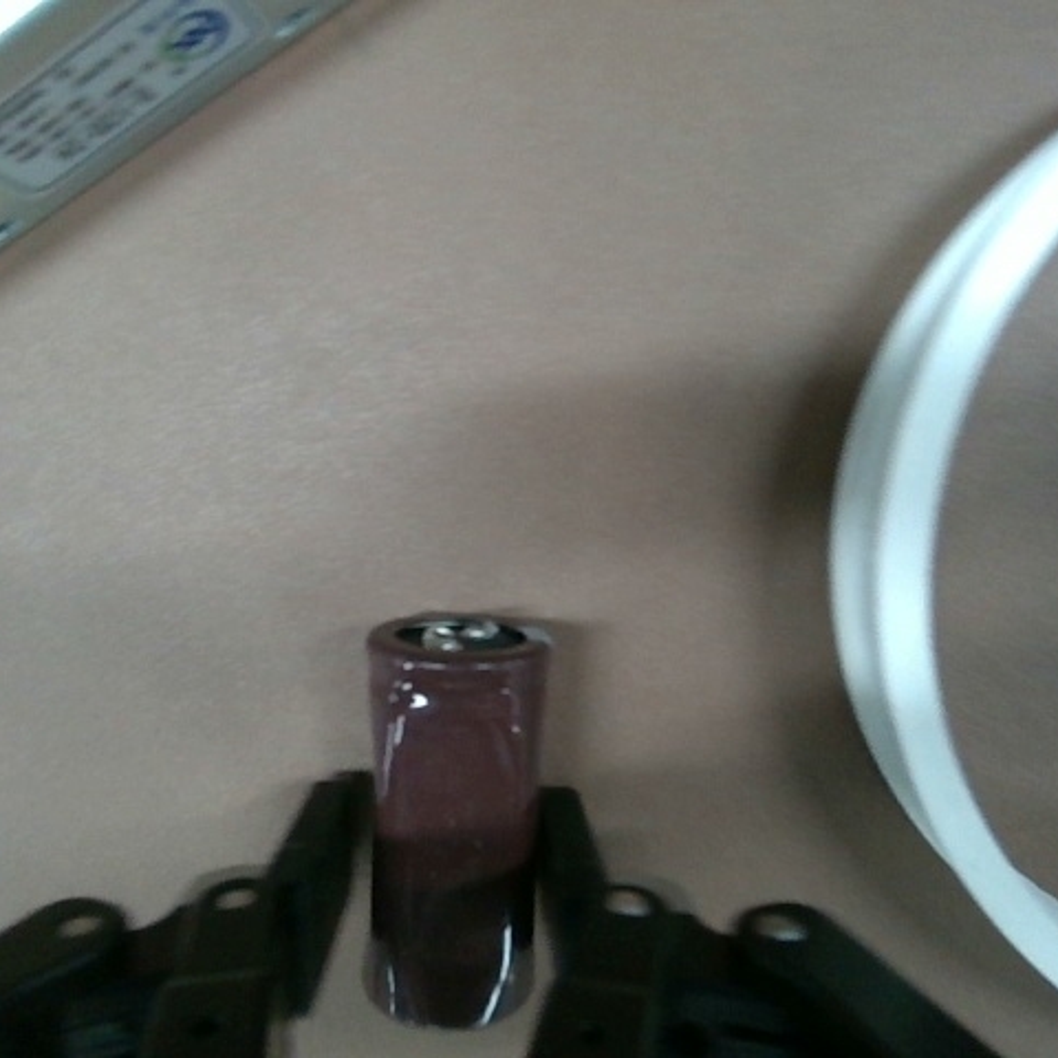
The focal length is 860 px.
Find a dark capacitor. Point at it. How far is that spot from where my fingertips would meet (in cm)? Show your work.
Where the fingertips would meet: at (445, 861), depth ≈ 16.4 cm
Dark capacitor: at (459, 818), depth ≈ 12.9 cm
Forward = object depth − fingertip depth = 12.9 − 16.4 = -3.5 cm
Right of the fingertips ≈ 0.4 cm
Down from the fingertips ≈ -2.0 cm
Distance = √(forward² + right² + down²) = √((-3.5)² + 0.4² + (-2.0)²) = 4.1 cm
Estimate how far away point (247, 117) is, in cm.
14.6
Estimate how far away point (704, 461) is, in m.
0.14
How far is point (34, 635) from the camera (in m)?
0.16
